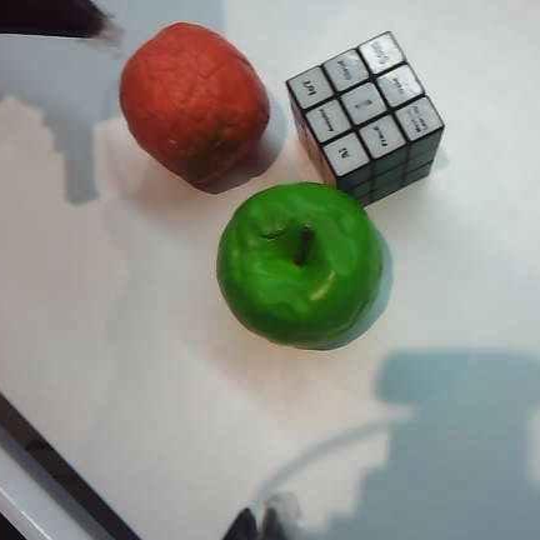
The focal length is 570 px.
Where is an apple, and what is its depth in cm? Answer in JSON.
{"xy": [301, 266], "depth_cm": 25.4}
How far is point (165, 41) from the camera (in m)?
0.269
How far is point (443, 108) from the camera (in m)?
0.329
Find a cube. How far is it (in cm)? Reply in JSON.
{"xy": [369, 116], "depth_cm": 27.0}
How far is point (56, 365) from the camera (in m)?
0.318
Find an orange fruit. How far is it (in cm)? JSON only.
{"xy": [195, 100], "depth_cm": 26.5}
